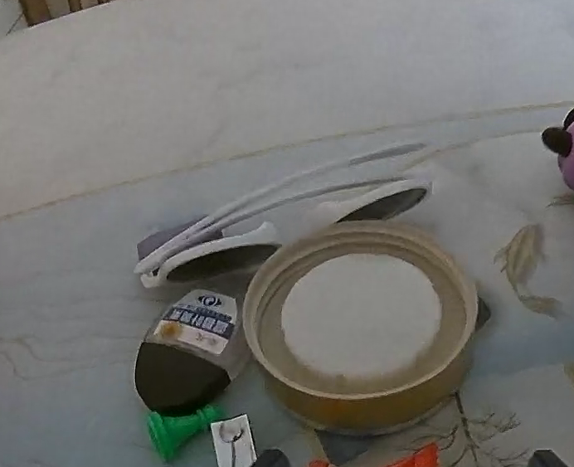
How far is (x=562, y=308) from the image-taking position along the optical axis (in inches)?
8.26

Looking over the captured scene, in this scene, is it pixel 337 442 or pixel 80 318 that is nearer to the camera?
pixel 337 442

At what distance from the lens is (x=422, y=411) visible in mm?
184

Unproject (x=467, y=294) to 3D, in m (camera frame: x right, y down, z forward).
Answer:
(0.059, 0.019, 0.196)

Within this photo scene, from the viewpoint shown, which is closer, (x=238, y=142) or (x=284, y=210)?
(x=284, y=210)

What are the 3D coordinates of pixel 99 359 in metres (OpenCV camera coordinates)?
(-0.075, 0.047, 0.232)

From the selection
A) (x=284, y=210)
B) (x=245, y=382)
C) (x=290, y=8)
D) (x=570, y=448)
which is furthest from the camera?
(x=290, y=8)

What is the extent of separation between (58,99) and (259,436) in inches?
12.24

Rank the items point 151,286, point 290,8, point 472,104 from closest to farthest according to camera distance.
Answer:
1. point 151,286
2. point 472,104
3. point 290,8

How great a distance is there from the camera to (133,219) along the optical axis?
0.957ft

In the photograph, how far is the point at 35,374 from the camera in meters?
0.232

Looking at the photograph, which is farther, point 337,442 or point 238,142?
point 238,142

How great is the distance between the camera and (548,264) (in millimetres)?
227

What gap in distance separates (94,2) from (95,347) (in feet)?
3.318

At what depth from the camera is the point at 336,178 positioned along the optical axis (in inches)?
11.29

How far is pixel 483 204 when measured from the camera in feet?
0.849

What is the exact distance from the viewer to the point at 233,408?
0.203 m

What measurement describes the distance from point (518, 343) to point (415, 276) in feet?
0.143

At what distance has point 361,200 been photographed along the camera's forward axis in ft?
0.836

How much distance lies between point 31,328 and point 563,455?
8.47 inches

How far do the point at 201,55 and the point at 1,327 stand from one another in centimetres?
23.4

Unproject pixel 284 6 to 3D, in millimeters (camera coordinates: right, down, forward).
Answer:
(-7, -175, 457)

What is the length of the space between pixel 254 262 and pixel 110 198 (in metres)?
0.111
